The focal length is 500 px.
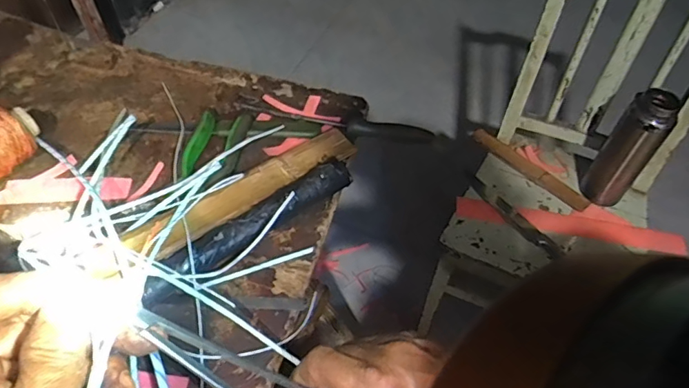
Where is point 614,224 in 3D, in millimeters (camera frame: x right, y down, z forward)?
(456, 51, 814)

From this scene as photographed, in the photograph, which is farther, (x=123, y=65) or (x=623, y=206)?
(x=623, y=206)

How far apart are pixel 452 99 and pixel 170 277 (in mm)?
1228

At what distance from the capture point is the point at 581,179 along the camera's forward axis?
89.7cm

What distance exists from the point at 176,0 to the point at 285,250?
63.04 inches

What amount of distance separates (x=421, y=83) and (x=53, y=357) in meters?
1.42

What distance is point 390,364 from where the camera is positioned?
11.19 inches

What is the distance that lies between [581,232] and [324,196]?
0.52 m

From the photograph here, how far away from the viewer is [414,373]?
0.920 feet

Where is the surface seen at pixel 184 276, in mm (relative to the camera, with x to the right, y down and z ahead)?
(-142, 74, 447)

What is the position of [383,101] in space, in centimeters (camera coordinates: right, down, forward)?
(12.6, -29.8, 160.5)

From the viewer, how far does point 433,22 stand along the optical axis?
5.438ft

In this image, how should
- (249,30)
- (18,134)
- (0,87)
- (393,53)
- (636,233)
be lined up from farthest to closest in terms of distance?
(249,30)
(393,53)
(636,233)
(0,87)
(18,134)

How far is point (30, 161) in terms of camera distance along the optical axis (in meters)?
0.57

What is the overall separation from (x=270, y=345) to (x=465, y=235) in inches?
17.95

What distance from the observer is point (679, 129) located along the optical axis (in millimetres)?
790

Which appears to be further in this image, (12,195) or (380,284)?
(380,284)

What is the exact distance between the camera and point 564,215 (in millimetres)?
834

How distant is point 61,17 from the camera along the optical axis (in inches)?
62.42

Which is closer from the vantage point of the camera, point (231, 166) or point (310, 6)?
point (231, 166)

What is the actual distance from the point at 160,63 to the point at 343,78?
3.346 feet

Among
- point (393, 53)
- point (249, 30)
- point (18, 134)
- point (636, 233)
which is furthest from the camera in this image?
point (249, 30)

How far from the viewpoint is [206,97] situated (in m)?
0.64
